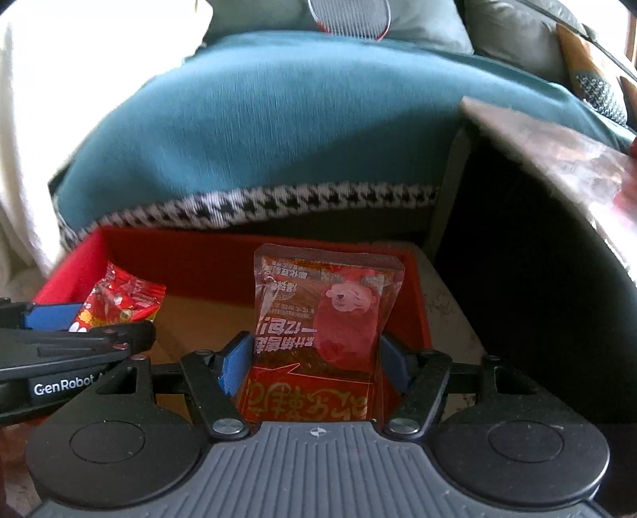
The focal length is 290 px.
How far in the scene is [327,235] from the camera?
264 millimetres

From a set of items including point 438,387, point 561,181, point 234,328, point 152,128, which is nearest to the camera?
point 438,387

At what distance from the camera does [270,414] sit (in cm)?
11.9

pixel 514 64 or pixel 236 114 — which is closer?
pixel 236 114

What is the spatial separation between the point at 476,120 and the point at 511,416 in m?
0.20

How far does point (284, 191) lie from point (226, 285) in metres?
0.09

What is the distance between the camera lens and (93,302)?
0.535ft

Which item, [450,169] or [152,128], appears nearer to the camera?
[152,128]

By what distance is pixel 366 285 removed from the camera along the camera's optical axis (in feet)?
0.47

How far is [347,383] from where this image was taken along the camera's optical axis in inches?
5.01

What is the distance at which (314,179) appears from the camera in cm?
22.5

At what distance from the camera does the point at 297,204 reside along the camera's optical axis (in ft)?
0.76

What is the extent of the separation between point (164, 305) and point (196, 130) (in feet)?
0.51

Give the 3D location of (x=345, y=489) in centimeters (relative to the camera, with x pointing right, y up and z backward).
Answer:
(0.5, -3.7, -4.0)

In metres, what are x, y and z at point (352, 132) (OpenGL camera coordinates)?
(0.027, 0.105, -0.210)

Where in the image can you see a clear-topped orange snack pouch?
(323, 315)

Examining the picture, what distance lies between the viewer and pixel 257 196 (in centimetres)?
21.7

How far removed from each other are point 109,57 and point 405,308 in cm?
38.4
